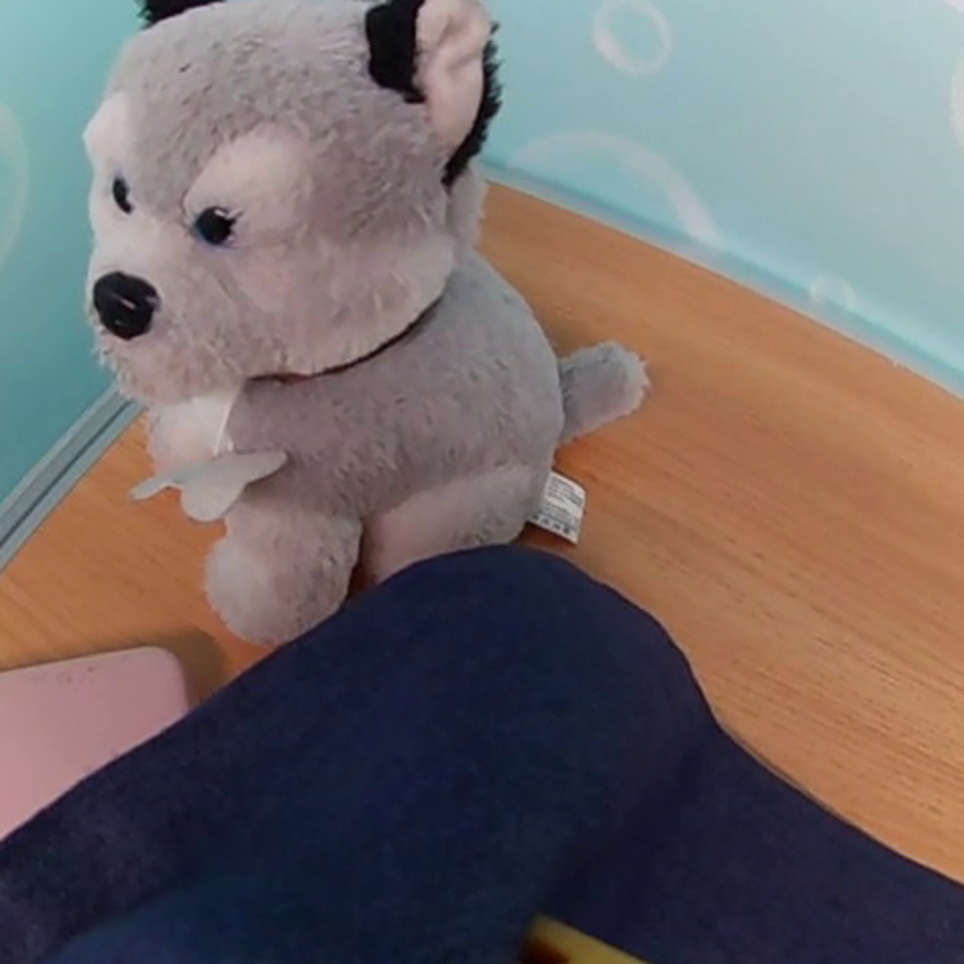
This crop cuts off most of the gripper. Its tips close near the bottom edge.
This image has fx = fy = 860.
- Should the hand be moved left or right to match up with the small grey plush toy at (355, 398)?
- Left
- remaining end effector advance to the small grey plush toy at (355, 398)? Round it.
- About 7 in
